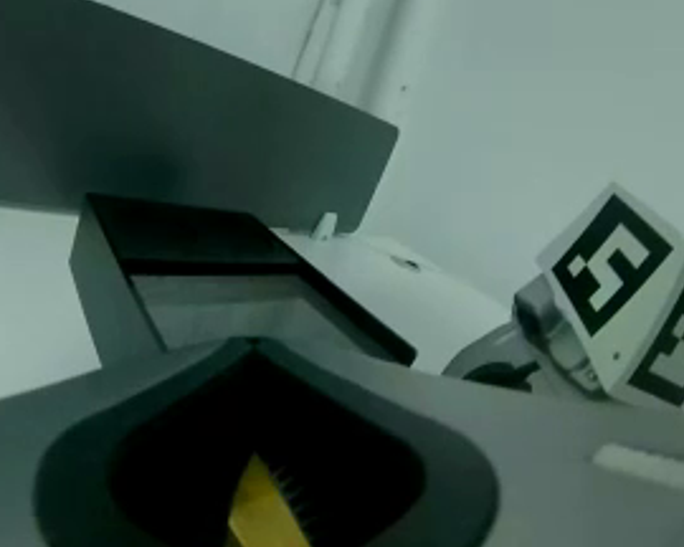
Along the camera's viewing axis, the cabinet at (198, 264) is 30.2 centimeters out.
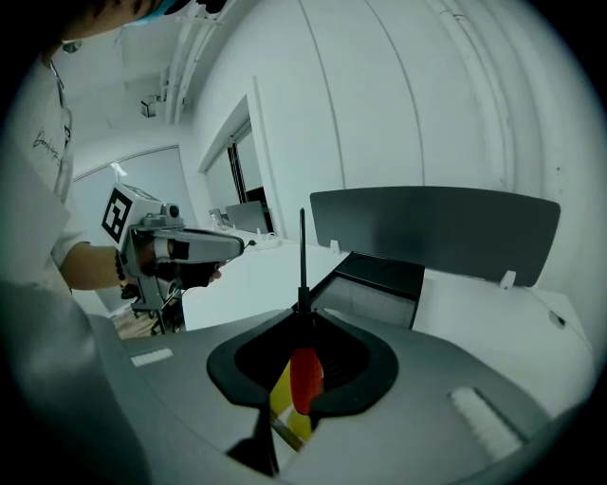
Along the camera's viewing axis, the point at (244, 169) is 137.5 centimeters out.
